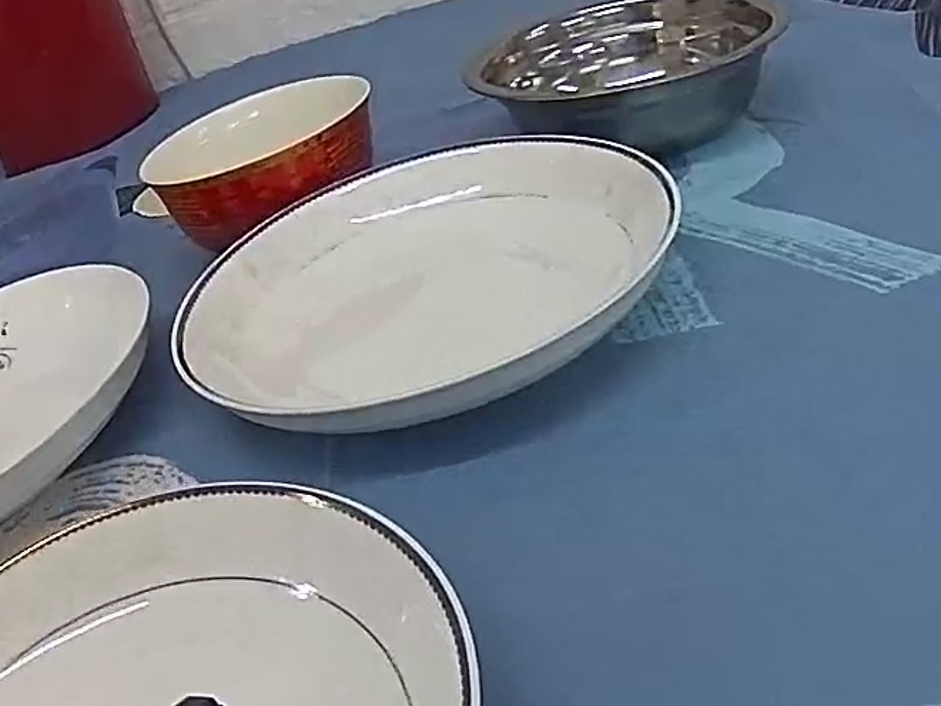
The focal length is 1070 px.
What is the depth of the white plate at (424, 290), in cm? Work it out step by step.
Actual size ≈ 17.4 cm
Edge pixels: (177, 367), (679, 207)
Size in pixels = √((679 − 177)² + (367 − 207)²) = 527 px
Depth = focal length × actual size / size in pixels = 1070 × 17.4 / 527 = 35.3 cm
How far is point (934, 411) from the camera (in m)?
0.281
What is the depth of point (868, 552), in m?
0.247
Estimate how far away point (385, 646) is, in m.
0.236
